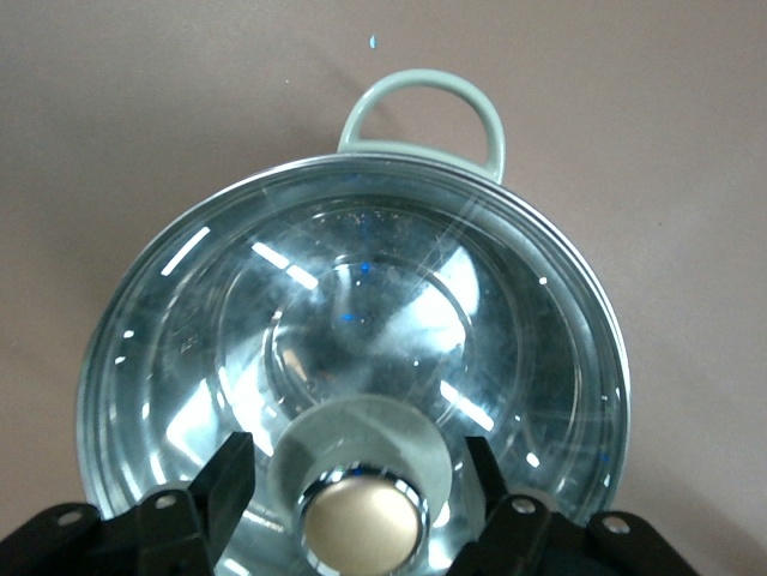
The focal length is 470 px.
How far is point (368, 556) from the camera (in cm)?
16.0
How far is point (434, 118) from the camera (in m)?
0.306
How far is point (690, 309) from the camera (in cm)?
34.0
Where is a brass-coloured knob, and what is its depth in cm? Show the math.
Location: (363, 523)
Endpoints: (302, 525), (422, 525)
Span in pixels = 422 - 302 = 120 px
Physical span ≈ 4.1 cm
Depth = focal length * physical span / span in pixels = 470 * 4.1 / 120 = 16.1 cm
